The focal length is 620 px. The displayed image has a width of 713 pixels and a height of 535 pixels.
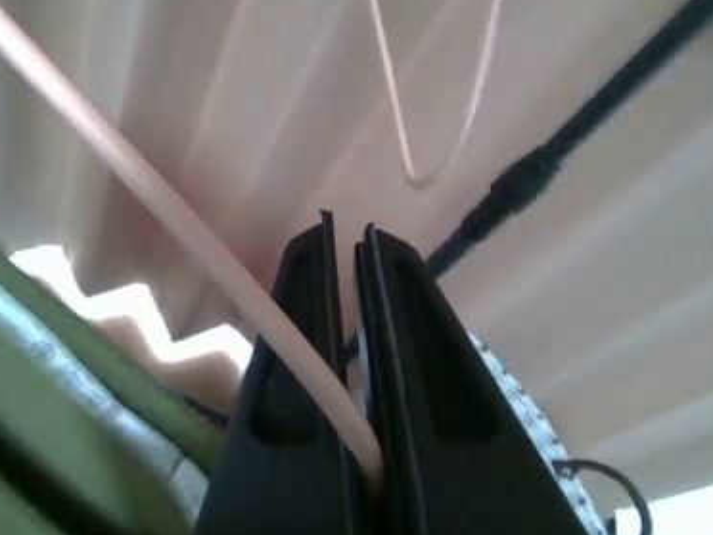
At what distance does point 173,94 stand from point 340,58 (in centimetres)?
21.3

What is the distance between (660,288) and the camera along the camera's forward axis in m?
0.805

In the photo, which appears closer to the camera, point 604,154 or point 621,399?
point 604,154

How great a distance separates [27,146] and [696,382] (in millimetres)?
974

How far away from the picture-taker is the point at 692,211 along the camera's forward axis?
71.4cm

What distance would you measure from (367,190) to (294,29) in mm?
218

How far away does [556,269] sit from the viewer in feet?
2.677

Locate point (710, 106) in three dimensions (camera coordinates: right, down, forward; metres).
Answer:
(0.333, -0.153, 0.618)

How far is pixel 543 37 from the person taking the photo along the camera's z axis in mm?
590

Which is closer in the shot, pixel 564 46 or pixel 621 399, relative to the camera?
pixel 564 46

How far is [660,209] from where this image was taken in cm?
71.9

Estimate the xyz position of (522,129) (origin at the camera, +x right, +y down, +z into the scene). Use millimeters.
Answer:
(171, -144, 668)

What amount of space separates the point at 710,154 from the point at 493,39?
25.5cm

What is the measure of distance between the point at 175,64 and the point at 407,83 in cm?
26.1

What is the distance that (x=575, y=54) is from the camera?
598 mm

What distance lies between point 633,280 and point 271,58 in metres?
0.517

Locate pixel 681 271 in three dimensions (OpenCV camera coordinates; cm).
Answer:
(38.8, 0.5, 78.0)

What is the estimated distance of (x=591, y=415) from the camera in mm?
1017

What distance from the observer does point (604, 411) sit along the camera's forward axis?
1000 millimetres

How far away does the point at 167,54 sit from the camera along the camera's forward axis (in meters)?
0.681

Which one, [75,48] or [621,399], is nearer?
[75,48]
